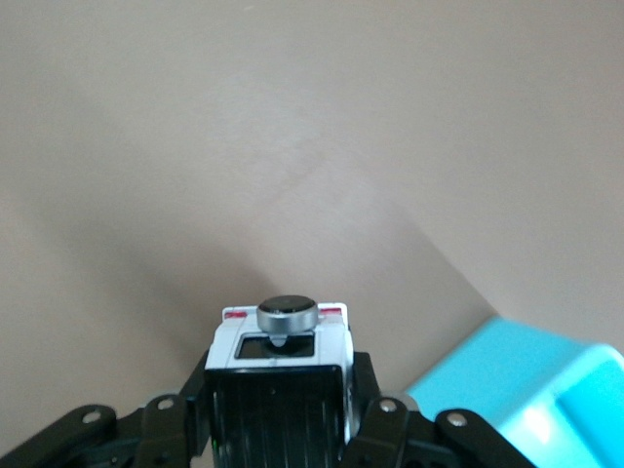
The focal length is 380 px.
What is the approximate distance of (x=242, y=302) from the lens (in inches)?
11.44

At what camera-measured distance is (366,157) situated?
0.296 meters

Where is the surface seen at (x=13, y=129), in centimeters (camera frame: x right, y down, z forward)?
(-20.9, -7.4, 25.9)

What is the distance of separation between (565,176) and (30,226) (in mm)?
425

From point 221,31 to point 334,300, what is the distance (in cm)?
22.0

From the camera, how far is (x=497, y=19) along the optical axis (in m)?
0.304

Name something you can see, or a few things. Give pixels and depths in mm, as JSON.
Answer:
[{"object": "bin", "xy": [545, 391], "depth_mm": 221}, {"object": "jeep", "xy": [281, 351], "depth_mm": 123}]

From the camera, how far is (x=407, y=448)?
0.340 ft

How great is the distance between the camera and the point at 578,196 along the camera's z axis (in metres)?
0.326

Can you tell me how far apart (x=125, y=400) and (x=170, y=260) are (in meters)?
0.112

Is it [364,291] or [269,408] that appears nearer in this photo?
[269,408]

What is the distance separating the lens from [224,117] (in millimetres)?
279

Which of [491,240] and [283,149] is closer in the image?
[283,149]

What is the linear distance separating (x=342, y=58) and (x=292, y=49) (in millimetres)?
39

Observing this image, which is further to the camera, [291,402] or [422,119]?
[422,119]

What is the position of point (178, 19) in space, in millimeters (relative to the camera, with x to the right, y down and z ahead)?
(-98, -156, 270)

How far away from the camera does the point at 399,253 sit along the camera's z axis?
0.306 m

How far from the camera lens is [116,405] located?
0.927ft
